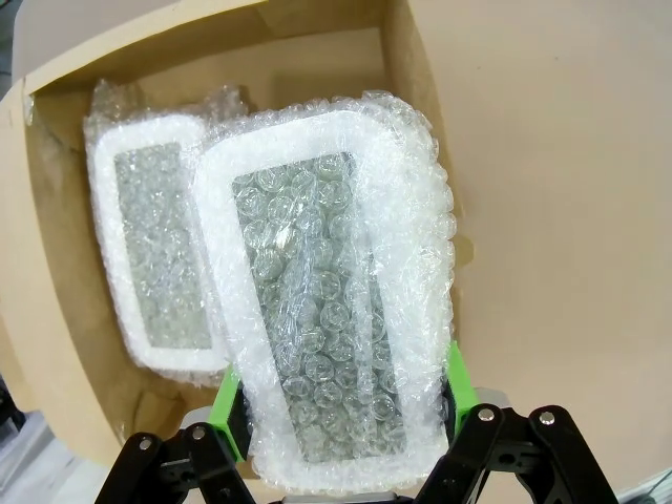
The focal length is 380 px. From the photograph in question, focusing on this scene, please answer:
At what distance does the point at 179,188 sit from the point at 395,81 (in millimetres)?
124

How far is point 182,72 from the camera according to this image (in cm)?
20.4

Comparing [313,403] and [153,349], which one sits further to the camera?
[153,349]

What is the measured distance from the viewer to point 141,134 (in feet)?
0.525

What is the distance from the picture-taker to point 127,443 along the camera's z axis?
9.7 centimetres

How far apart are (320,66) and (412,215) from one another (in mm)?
138

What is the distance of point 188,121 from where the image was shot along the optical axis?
161 millimetres

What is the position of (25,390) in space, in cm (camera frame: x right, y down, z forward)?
(-27.2, 11.5, 23.5)

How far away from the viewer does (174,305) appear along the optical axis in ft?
0.609

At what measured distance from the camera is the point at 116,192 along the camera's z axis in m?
0.167

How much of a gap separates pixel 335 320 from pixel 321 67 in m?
0.154

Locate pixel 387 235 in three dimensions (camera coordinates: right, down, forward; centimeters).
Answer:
(1.5, -0.7, 11.3)

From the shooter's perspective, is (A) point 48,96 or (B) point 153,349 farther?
(B) point 153,349

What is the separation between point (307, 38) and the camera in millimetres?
197

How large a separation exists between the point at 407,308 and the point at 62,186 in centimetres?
18.3

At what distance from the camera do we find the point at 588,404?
259mm

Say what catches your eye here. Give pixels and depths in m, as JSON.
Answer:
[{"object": "wrapped clock", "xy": [327, 305], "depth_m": 0.119}]

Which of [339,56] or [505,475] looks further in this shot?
[505,475]
